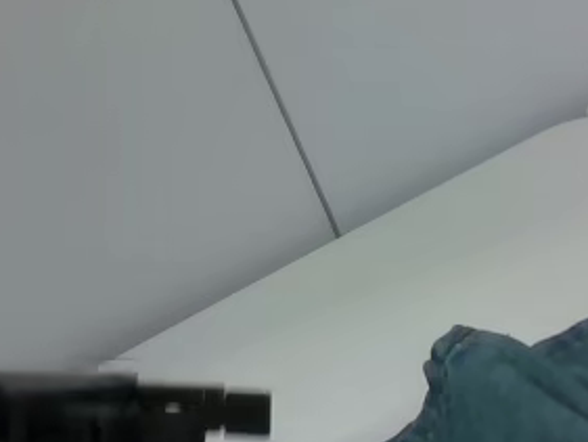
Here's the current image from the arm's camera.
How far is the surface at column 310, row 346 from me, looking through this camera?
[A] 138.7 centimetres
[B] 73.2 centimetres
B
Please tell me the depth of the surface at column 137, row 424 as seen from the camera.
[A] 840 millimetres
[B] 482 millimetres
B
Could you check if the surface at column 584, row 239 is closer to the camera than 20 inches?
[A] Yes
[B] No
B
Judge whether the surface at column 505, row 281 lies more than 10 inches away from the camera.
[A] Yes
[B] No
A
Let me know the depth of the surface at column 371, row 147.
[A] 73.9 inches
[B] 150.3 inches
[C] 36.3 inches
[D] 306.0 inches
C
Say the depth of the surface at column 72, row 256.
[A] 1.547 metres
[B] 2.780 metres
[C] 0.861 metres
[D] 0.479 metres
C
